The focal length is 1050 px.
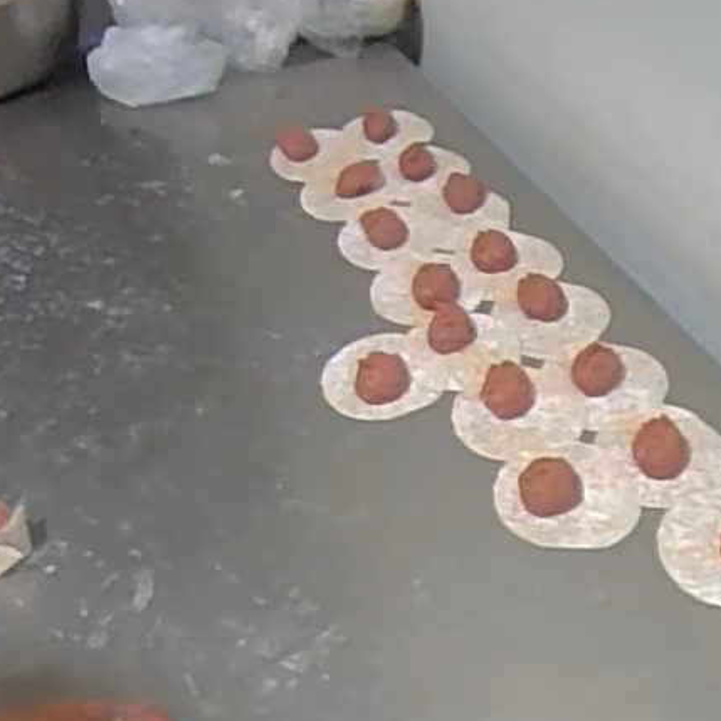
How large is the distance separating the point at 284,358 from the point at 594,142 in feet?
1.128

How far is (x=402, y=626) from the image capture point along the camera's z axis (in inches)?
23.16

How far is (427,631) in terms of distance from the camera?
1.918 feet

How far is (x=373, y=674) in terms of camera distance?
56.6 centimetres

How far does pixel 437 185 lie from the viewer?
90.6cm

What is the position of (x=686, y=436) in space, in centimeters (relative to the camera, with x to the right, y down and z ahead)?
(21.1, 4.9, 68.1)

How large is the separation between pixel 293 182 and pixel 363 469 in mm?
355

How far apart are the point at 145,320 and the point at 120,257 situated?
9.6 cm

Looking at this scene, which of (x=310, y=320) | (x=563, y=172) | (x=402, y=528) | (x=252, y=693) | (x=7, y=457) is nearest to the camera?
(x=252, y=693)

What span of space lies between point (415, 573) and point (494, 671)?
75mm

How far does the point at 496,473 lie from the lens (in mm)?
662

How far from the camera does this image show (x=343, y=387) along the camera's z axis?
73.2cm

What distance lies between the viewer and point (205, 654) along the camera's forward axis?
584 mm

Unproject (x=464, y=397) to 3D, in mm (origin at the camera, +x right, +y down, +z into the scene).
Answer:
(71, 25, 714)

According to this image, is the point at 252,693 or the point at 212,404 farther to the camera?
the point at 212,404

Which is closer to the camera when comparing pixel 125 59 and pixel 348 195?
pixel 348 195

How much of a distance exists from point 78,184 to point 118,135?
74 mm

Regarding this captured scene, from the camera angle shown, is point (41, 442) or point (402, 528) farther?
point (41, 442)

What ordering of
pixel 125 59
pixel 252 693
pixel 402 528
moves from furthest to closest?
pixel 125 59, pixel 402 528, pixel 252 693

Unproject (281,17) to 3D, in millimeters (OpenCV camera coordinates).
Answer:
(-84, -365, 1116)

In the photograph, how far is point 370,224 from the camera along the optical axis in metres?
0.873

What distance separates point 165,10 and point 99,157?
216 mm

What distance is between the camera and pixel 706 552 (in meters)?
0.606
